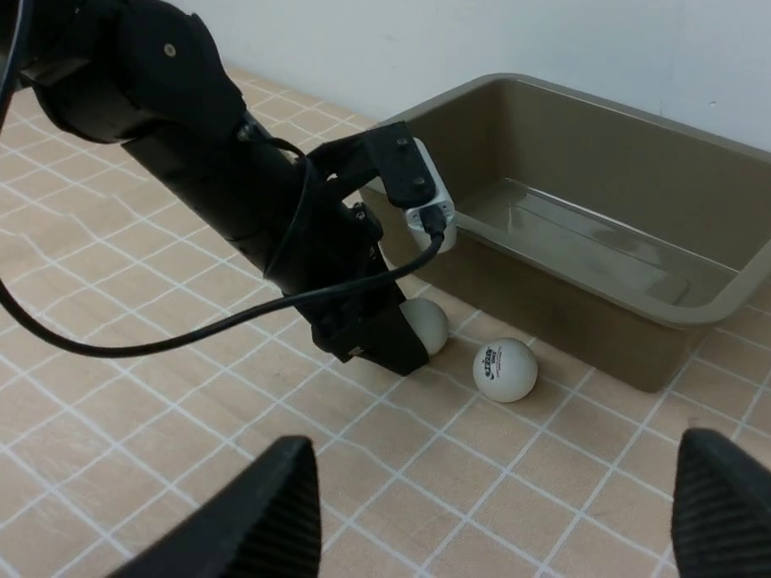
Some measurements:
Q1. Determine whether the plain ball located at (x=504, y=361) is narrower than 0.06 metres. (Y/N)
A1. Y

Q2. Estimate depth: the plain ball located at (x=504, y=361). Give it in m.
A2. 0.455

